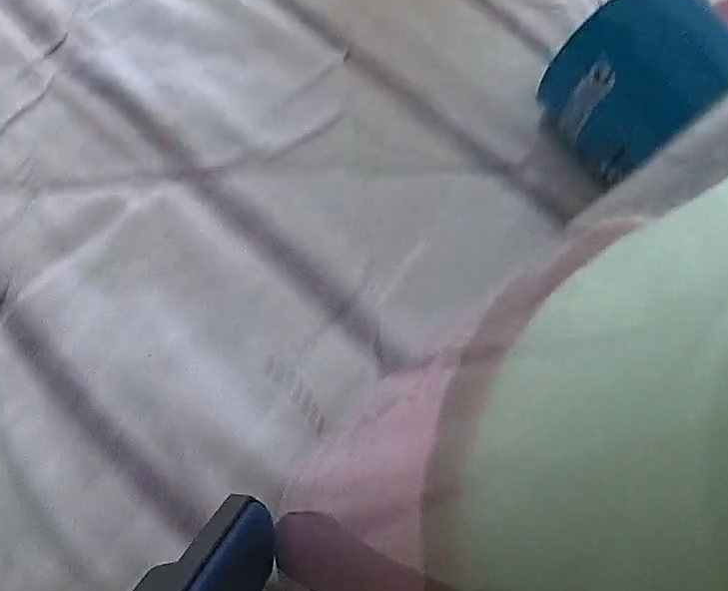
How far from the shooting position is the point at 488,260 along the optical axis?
0.164 metres

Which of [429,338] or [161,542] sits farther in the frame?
[429,338]

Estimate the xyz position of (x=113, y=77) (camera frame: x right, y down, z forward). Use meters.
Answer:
(-0.079, -0.065, 0.168)

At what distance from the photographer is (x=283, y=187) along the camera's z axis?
16.2 cm

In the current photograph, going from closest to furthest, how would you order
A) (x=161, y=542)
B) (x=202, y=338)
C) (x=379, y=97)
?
(x=161, y=542)
(x=202, y=338)
(x=379, y=97)

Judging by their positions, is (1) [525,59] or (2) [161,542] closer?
(2) [161,542]

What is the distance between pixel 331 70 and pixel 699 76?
0.354 feet

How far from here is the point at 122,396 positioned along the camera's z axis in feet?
0.431

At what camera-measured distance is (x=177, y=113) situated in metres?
0.166

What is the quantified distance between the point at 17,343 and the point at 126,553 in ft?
0.181

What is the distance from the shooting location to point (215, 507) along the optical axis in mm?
125

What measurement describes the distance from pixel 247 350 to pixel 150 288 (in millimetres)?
29

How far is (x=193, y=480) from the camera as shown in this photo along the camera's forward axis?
127mm

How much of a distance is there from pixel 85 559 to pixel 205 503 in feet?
0.102

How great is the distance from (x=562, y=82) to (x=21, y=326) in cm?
15.8

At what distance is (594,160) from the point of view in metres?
0.173

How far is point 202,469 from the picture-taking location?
0.128 meters

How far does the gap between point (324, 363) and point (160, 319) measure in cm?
4.1

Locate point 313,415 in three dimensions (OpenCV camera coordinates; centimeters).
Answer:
(-1.2, 2.7, 13.8)

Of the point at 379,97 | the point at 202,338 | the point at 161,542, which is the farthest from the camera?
the point at 379,97

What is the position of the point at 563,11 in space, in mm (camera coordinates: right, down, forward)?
(74, -115, 218)

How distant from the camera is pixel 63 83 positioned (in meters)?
0.165

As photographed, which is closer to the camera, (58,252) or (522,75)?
(58,252)
